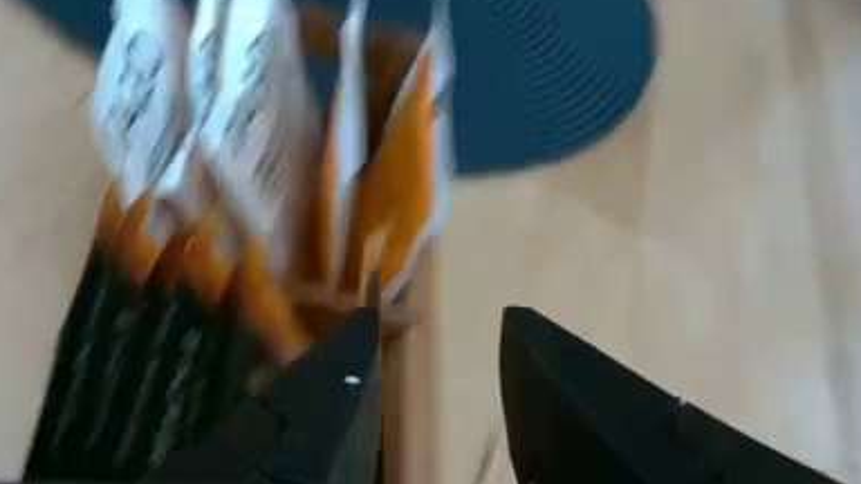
the orange-brown strip near x=397, y=191 distance along gripper axis: 6 cm
